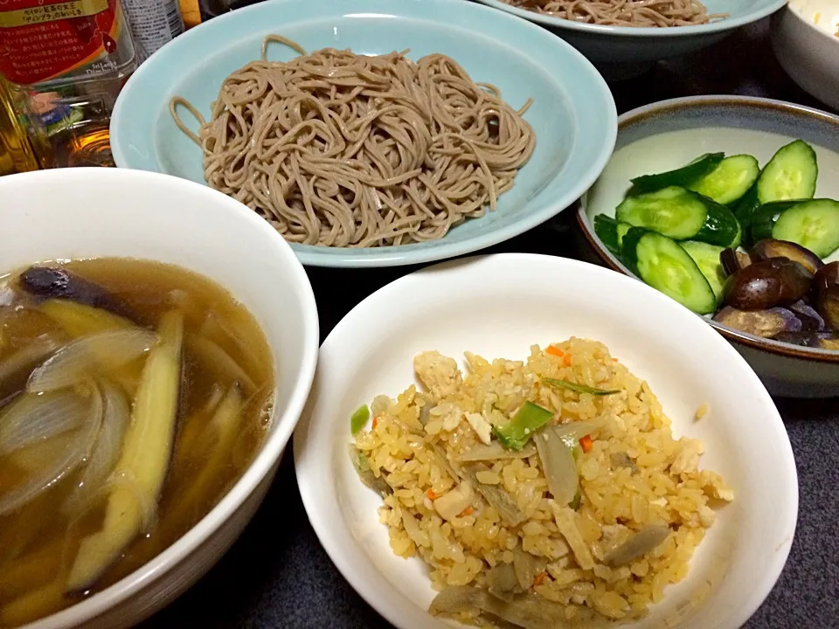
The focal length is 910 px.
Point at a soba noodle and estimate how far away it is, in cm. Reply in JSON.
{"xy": [361, 146], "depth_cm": 39.1}
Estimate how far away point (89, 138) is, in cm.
40.4
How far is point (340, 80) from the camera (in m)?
0.402
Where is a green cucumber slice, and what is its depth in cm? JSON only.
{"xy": [682, 217], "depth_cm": 38.9}
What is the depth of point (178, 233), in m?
0.295
